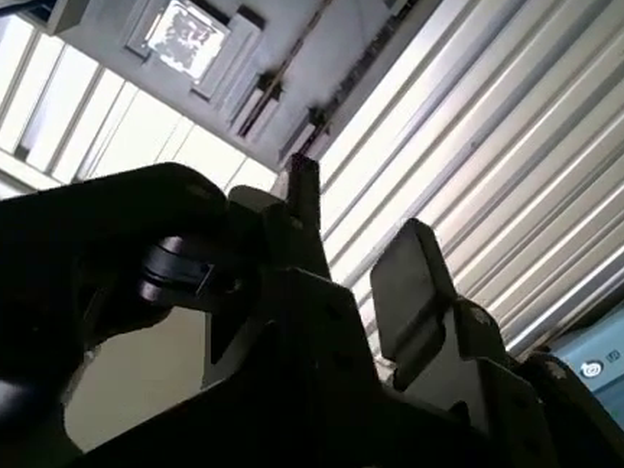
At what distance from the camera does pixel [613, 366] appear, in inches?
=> 16.0 inches
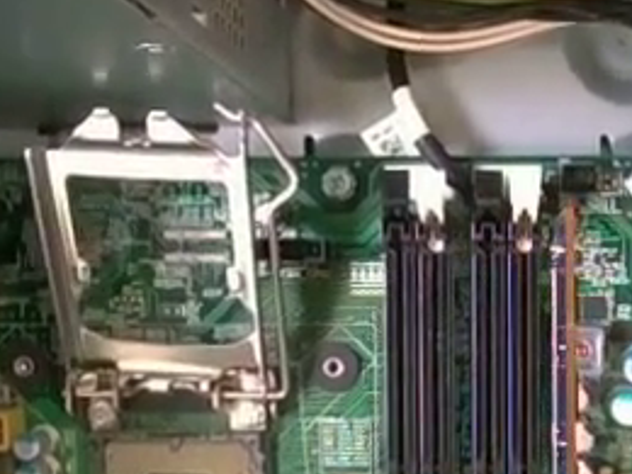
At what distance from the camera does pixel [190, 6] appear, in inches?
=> 6.8 inches
